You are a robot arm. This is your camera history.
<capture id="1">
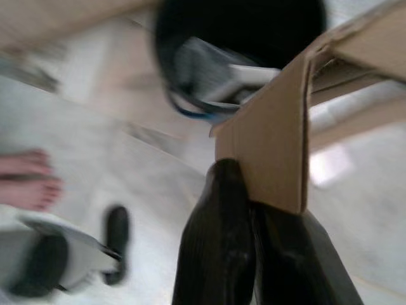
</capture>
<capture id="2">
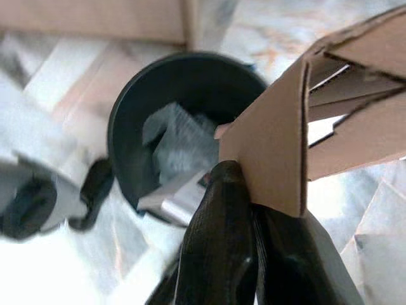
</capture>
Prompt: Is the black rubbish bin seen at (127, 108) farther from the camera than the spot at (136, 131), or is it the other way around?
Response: I'd go with the spot at (136, 131).

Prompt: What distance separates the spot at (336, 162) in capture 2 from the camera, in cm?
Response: Depth: 10.0 centimetres.

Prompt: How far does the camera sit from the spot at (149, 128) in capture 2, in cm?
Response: The depth is 56.8 centimetres.

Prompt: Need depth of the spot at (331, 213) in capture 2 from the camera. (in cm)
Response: 68.3 centimetres.

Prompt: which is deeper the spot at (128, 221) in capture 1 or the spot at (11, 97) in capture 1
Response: Probably the spot at (11, 97) in capture 1.

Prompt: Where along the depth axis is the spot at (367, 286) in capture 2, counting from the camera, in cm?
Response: The depth is 66.3 centimetres.

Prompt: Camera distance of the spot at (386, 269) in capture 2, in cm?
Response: 66.8 centimetres, roughly.

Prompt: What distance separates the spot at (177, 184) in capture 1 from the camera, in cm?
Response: About 69.2 centimetres from the camera.

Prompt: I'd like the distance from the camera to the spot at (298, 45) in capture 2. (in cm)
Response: Maybe 74.7 centimetres.

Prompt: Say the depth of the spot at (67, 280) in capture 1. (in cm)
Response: 35.8 centimetres.

